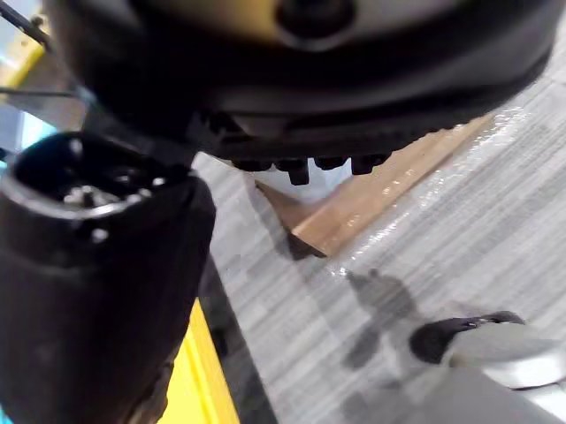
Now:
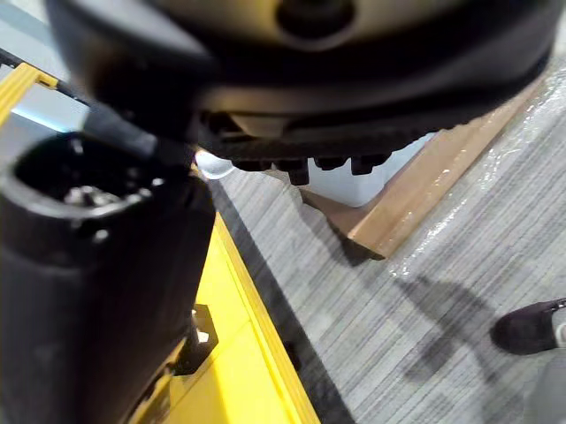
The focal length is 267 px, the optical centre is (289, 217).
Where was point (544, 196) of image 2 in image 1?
[474, 222]
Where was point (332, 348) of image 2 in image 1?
[262, 339]
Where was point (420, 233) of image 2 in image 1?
[362, 238]
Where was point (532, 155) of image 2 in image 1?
[472, 182]
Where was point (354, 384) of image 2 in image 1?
[277, 376]
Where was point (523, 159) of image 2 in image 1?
[463, 184]
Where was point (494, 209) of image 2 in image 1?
[430, 227]
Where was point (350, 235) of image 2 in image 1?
[295, 231]
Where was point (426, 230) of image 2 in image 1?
[368, 235]
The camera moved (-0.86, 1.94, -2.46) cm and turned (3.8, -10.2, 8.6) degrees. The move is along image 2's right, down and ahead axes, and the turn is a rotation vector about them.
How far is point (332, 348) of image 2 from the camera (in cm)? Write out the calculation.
Match in image 1: (262, 339)
Lens distortion: small
Corrected for the turn = (262, 339) rotated by (-3.8, 10.2, -8.6) degrees = (330, 361)
Shift in y = 361 - 348 = 13 px
Pixels from centre = 361 - 217 = 144 px
Depth = (focal length * move down - pixels from centre * move ahead) / shift = (267 * 1.94 - 144 * (-2.46)) / 13 = (517.98 - (-354.24)) / 13 = 872.22 / 13 = 67.1 cm
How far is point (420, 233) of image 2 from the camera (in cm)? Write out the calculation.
Match in image 1: (362, 238)
Lens distortion: small
Corrected for the turn = (362, 238) rotated by (-3.8, 10.2, -8.6) degrees = (421, 242)
Shift in y = 242 - 233 = 9 px, too small to triangulate
Depth ≈ 62.5 cm
